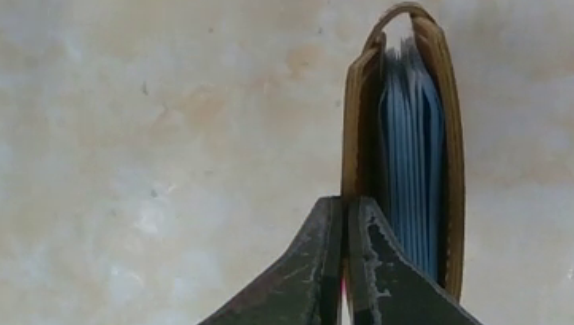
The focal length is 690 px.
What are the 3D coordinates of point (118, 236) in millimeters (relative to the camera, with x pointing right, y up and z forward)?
(-75, -33, 323)

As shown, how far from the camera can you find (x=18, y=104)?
0.33 meters

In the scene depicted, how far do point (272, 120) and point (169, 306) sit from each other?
9.8 centimetres

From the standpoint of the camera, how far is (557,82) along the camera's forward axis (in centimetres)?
24.9

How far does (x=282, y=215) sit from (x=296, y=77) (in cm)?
5.9

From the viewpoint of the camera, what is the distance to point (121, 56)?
31.0cm

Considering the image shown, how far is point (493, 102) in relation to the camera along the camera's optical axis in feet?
0.85

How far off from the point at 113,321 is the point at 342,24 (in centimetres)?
17.1

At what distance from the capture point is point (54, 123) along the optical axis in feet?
1.07

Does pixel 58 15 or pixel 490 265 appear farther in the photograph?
pixel 58 15

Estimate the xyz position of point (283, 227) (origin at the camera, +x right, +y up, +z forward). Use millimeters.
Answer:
(0, -27, 295)

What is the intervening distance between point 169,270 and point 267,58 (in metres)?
0.10

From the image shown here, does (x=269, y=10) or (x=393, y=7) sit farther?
(x=269, y=10)

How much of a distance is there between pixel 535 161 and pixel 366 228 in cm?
15.9

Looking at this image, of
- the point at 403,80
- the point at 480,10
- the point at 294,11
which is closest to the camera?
the point at 403,80

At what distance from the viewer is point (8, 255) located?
34.5 centimetres

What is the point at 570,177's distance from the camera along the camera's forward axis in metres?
0.25

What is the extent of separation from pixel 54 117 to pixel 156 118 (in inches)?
2.03

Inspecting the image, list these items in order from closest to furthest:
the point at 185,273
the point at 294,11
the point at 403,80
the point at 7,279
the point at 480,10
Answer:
the point at 403,80 → the point at 480,10 → the point at 294,11 → the point at 185,273 → the point at 7,279

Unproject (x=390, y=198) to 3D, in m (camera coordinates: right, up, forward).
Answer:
(0.022, -0.007, 0.144)

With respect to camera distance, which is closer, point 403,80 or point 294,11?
point 403,80

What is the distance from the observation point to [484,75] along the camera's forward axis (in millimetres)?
258

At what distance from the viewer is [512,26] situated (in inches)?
9.91
